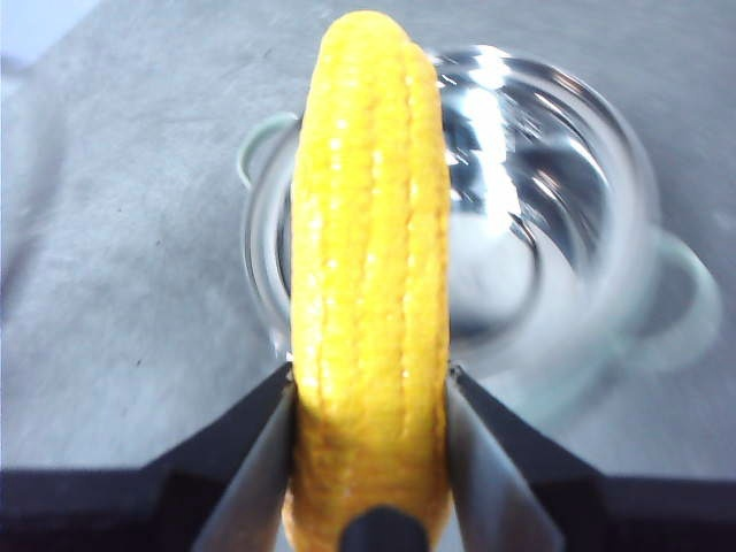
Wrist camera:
Which of the two, the open pot near [539, 230] or the corn near [369, 263], is further from the camera? Answer: The open pot
Between the spot at [268, 194] and the spot at [87, 174], how much farther out is the latter? Answer: 24.6 cm
What's the camera's distance to the spot at [476, 524]? Answer: 10.3 cm
Of the spot at [75, 362] and the spot at [396, 340], which one is farther from the camera? Answer: The spot at [75, 362]
What depth does the camera see the spot at [438, 231] at? Answer: 11.2 cm
Distance of the open pot near [539, 230] relative to the corn near [369, 263]? Answer: 30.2 cm
Please estimate how far the spot at [75, 362] lies from the spot at [476, 524]. Answer: 47.1 cm
